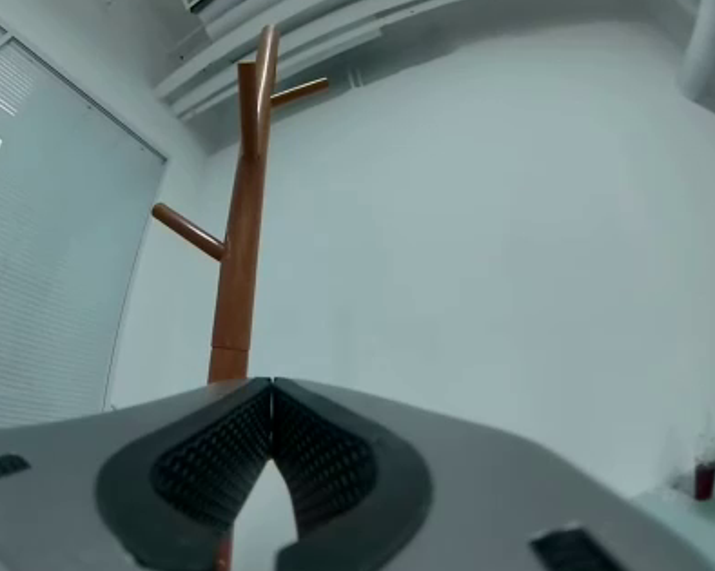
The image puts the surface at <293, 193> at a depth of 1.081 m.
The image puts the surface at <336, 240> at a depth of 0.966 m.
The image puts the surface at <153, 350> at a depth of 0.935 m.
